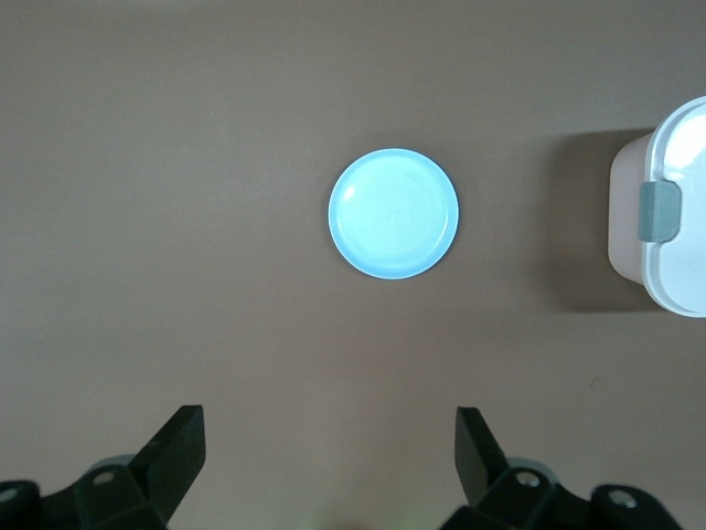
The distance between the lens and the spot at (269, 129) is 63.1 cm.
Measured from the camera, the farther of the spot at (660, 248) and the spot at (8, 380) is the spot at (8, 380).
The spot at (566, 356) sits 64.2 cm from the camera.
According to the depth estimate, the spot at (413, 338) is 65.6 cm from the camera.
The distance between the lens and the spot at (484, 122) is 60.7 cm.
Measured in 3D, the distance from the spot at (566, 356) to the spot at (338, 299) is 35.6 cm.
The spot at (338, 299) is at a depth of 65.7 cm.
